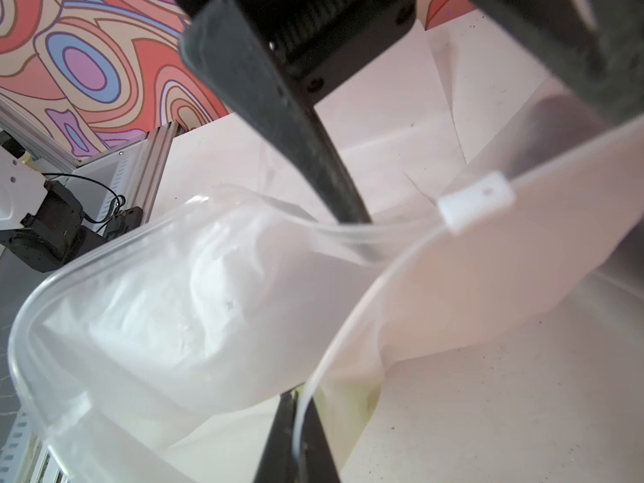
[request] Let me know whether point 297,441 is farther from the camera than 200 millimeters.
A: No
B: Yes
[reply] A: No
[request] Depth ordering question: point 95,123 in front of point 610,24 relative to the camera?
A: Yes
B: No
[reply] B: No
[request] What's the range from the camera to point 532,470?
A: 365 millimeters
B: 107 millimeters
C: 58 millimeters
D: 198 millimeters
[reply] D: 198 millimeters
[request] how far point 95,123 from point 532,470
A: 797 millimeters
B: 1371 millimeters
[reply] A: 797 millimeters
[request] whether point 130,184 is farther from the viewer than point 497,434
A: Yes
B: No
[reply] A: Yes
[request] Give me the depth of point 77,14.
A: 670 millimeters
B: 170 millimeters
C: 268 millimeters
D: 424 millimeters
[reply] D: 424 millimeters
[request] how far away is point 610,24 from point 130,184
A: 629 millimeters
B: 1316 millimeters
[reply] A: 629 millimeters
